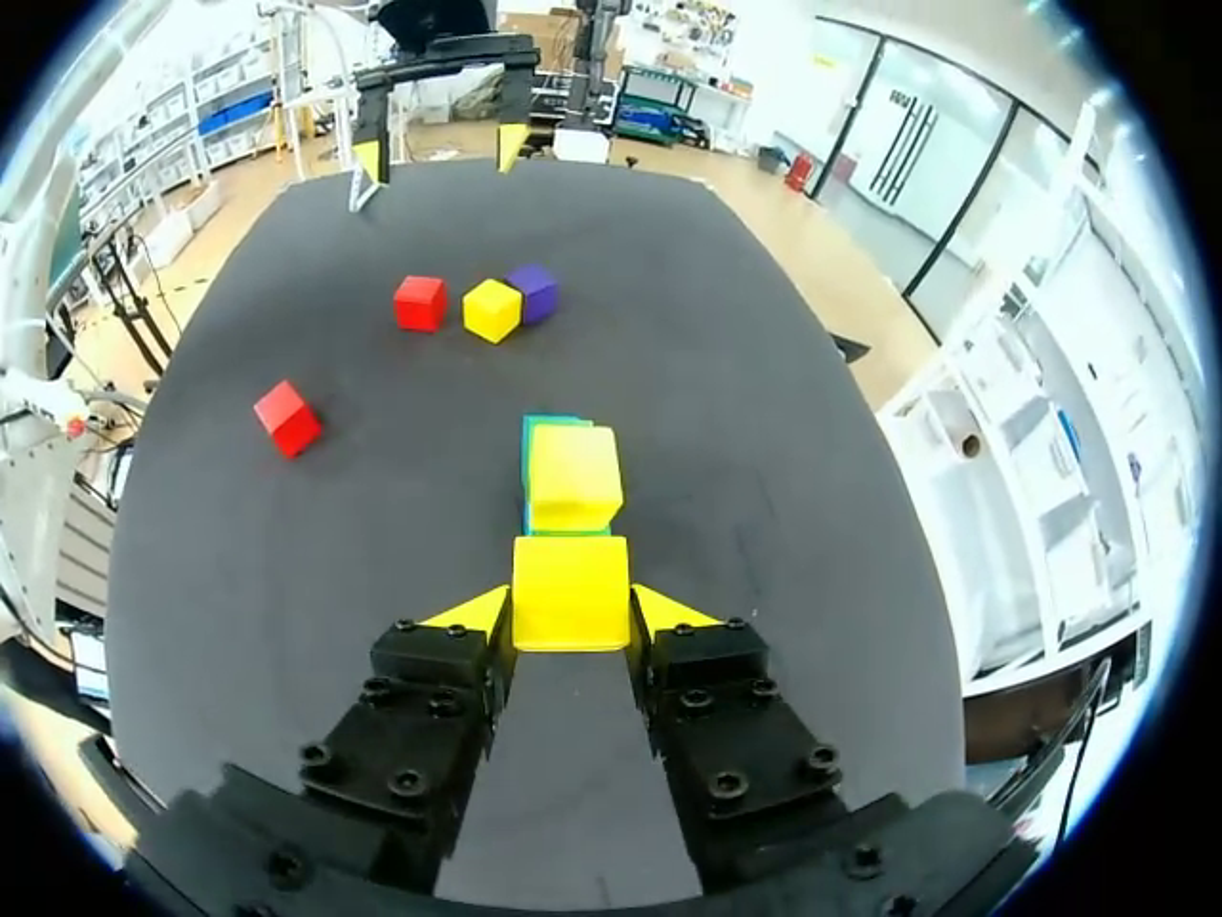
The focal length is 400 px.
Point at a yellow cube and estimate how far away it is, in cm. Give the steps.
Position in the image: (569, 581)
Edges: (512, 594), (629, 594)
Apparent size = 629 - 512 = 117 px
Physical size ≈ 3.1 cm
Distance from the camera = focal length * physical size / apparent size = 400 * 3.1 / 117 = 10.6 cm
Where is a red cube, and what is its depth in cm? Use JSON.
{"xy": [281, 409], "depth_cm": 18.9}
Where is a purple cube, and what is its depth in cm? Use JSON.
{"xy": [531, 281], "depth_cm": 27.9}
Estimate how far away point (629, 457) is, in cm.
25.1
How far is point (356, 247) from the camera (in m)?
0.32
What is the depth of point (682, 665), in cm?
7.0
